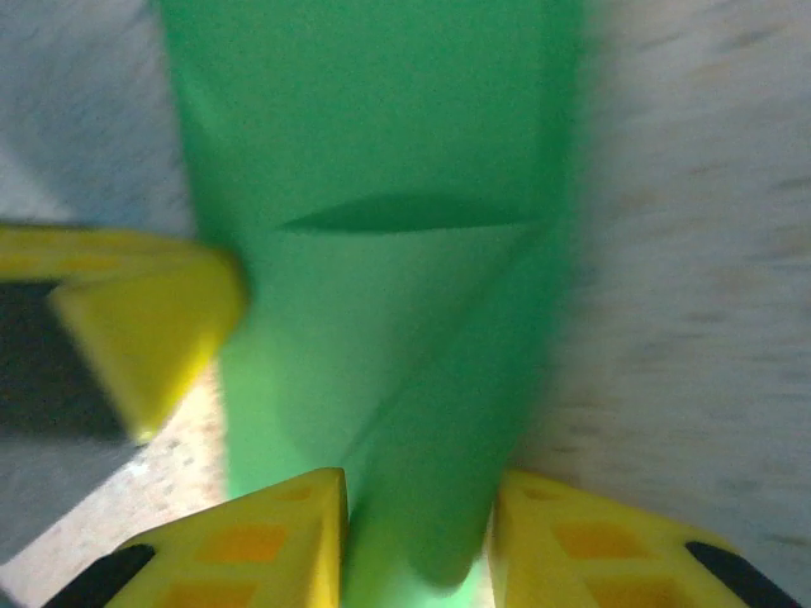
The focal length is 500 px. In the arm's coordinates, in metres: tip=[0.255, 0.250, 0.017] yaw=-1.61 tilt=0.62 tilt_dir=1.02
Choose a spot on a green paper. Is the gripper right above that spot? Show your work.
Green paper: at (378, 146)
Spot straight below the gripper: (431, 478)
Gap right in the image ≈ -0.012 m
Gap up in the image ≈ 0.064 m
Image right, in the arm's axes = (cos(yaw), sin(yaw)) = (cos(-1.61), sin(-1.61)) = (-0.039, -0.999)
Image up, in the arm's axes = (-sin(yaw), cos(yaw)) = (0.999, -0.039)
Move = gap right * image right + gap up * image up = -0.012 * (-0.039, -0.999) + 0.064 * (0.999, -0.039) = (0.064, 0.009) m
Target = tip + move = (0.255, 0.250) + (0.064, 0.009) = (0.319, 0.259) m
Length of the move = sqrt(0.064^2 + 0.009^2) = 0.065 m
Lined up (within 0.02 m)? 0.065 >= 0.02, so no
